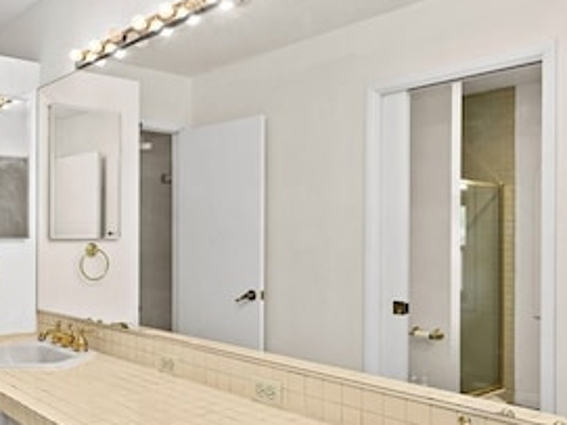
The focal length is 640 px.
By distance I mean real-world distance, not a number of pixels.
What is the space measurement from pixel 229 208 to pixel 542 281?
0.85 m

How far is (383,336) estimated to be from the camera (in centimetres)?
146

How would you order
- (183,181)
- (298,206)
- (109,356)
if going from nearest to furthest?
1. (298,206)
2. (183,181)
3. (109,356)

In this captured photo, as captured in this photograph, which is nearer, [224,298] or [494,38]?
[494,38]

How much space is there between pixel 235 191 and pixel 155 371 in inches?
28.3

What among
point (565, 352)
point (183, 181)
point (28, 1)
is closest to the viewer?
point (565, 352)

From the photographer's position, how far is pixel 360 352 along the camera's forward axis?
4.95 feet

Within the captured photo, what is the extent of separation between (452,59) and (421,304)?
510 mm

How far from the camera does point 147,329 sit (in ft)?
6.97

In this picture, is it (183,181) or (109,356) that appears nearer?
(183,181)

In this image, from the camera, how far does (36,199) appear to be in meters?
2.79

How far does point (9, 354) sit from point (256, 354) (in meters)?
1.27

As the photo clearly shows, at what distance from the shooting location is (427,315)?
139cm

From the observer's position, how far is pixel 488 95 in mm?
1265

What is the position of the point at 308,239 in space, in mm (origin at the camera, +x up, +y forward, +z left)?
(-70, 1586, -56)

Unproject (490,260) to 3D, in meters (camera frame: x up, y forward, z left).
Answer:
(-0.10, 1.27, -0.39)

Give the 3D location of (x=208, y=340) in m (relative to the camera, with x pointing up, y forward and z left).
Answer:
(-0.39, 1.90, 0.23)

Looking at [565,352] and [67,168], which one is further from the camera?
[67,168]

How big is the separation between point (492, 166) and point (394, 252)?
0.28 meters

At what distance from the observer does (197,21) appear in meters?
1.95

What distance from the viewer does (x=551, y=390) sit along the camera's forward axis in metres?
1.21

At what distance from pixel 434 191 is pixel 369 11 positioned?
441 mm

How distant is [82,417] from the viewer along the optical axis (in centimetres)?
154
